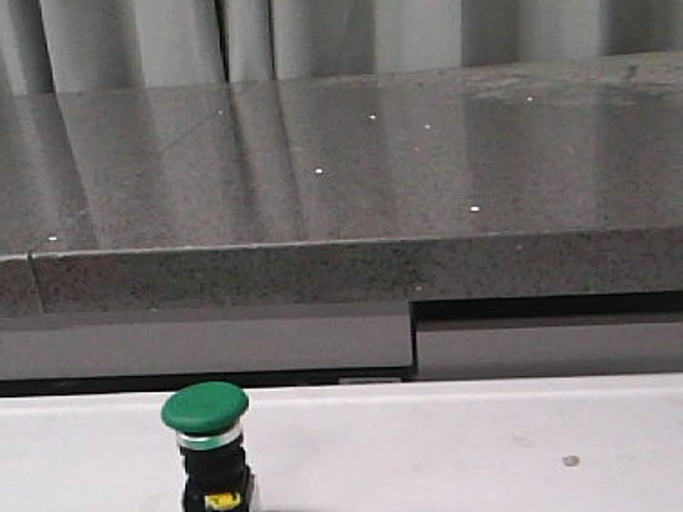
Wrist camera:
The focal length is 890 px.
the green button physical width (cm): 3.6
